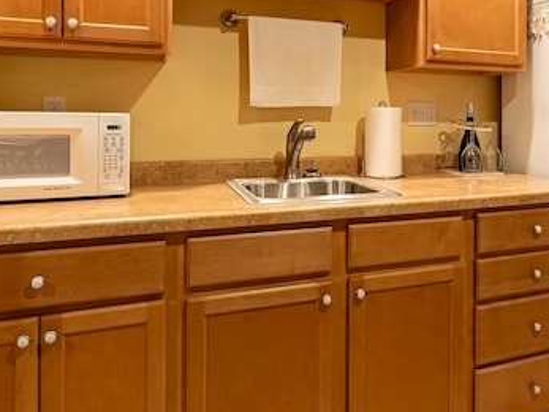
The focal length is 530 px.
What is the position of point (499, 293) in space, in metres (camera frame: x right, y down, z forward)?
(0.77, 0.30, 1.74)

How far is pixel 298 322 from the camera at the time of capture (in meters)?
1.55

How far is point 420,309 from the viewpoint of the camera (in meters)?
1.67

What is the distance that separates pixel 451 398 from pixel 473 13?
1.47 metres

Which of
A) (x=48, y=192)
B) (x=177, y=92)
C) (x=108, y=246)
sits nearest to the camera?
(x=108, y=246)

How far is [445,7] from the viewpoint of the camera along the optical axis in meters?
1.99

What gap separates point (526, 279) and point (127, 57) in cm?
161

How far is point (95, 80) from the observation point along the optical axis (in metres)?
1.98

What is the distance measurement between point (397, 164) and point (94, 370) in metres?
1.37

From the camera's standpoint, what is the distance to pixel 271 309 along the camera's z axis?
1.52 metres

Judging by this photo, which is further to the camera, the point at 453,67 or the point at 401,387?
the point at 453,67

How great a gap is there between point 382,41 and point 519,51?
59 cm

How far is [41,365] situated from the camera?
1.37m

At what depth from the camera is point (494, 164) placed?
7.84 feet

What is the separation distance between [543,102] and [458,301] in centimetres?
103

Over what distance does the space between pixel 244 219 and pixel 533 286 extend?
1083mm

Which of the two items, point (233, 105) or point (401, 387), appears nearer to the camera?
point (401, 387)

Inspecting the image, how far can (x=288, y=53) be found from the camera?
2.12m

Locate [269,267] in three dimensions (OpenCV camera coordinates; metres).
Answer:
(-0.01, 0.17, 1.50)

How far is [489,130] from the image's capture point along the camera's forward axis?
2391 mm

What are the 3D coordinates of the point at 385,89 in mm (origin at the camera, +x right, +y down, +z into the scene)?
(496, -520, 2298)

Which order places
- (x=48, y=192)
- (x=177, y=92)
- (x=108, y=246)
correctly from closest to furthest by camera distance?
(x=108, y=246) → (x=48, y=192) → (x=177, y=92)
